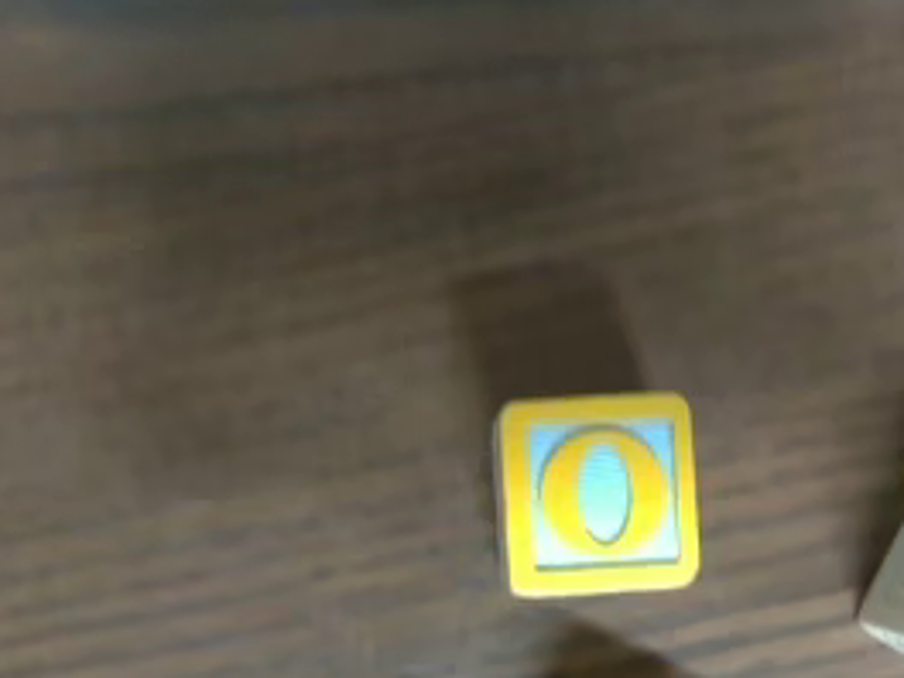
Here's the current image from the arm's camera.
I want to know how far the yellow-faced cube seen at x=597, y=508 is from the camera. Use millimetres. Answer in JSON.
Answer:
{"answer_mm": 170}
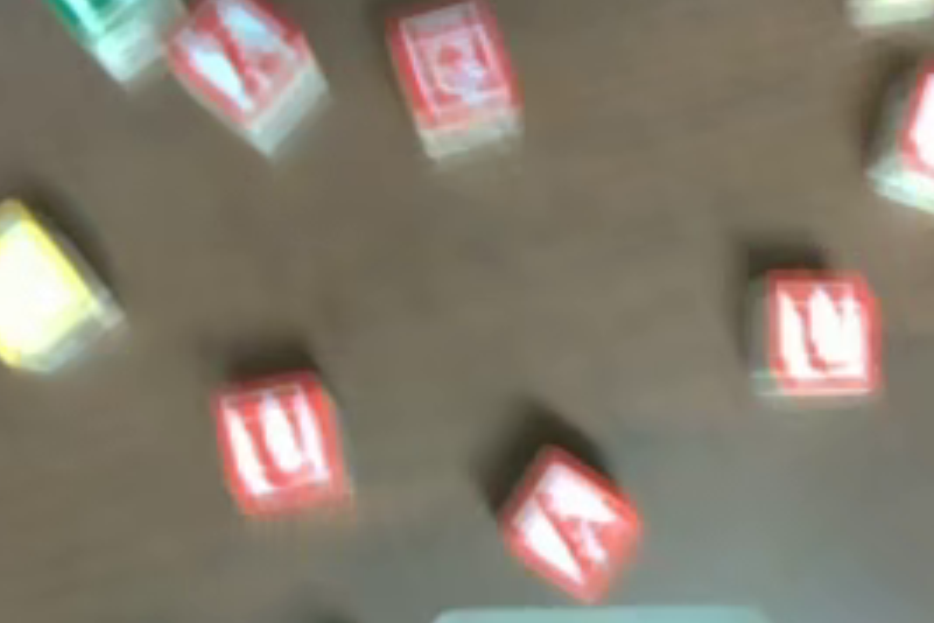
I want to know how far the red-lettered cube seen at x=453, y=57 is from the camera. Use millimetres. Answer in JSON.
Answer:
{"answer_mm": 328}
